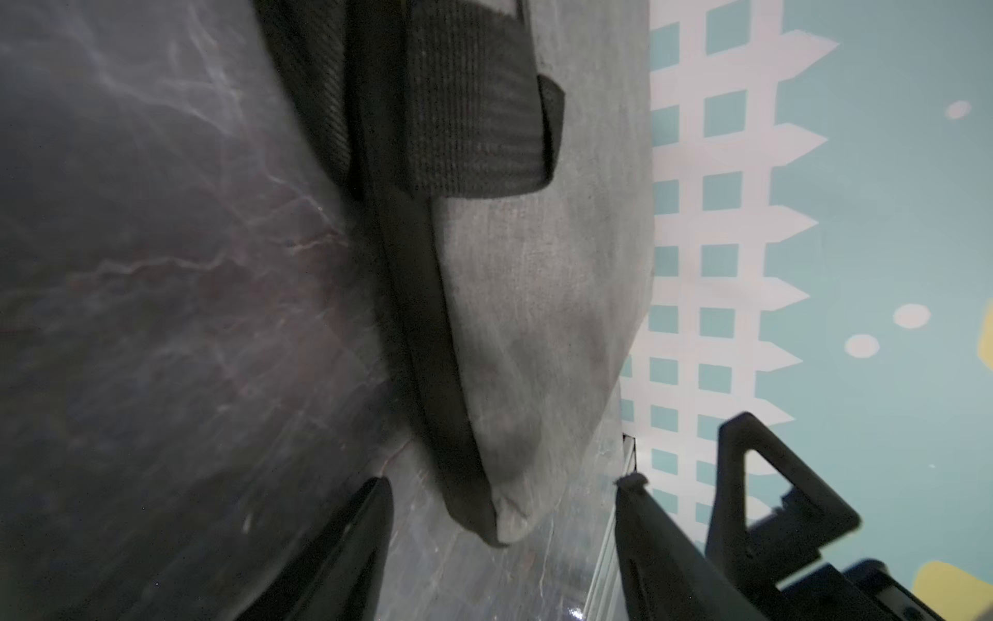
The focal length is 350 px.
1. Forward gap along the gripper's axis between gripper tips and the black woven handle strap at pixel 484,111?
3.2 centimeters
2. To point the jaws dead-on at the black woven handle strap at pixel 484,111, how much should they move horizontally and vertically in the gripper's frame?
left 0.4 centimeters, then up 8.9 centimeters
